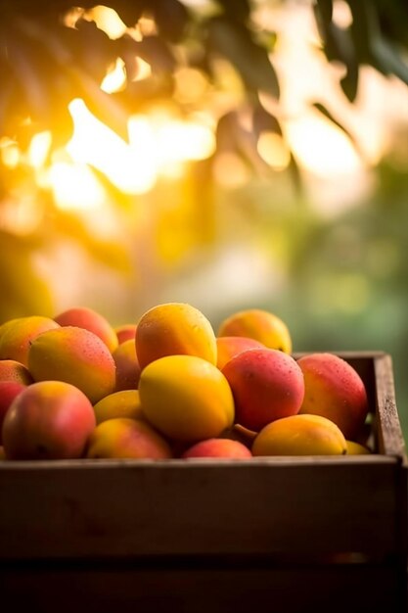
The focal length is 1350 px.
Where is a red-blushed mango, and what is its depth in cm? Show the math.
Location: (186, 398)
Opposite edges: (141, 373), (232, 423)
Apparent size = √((232 − 141)² + (423 − 373)²) = 104 px
Real size ≈ 9.0 cm
Depth = focal length × real size ÷ apparent size = 1350 × 9.0 ÷ 104 = 116.8 cm
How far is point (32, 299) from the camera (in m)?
1.58
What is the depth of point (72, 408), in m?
1.15
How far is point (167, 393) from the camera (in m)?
1.16
